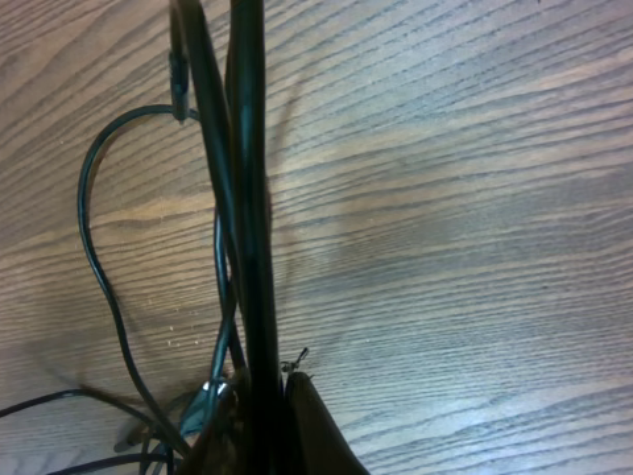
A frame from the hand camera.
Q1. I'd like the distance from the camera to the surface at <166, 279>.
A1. about 27.5 centimetres

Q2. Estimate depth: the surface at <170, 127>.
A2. about 25.6 centimetres

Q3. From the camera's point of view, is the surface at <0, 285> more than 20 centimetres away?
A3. yep

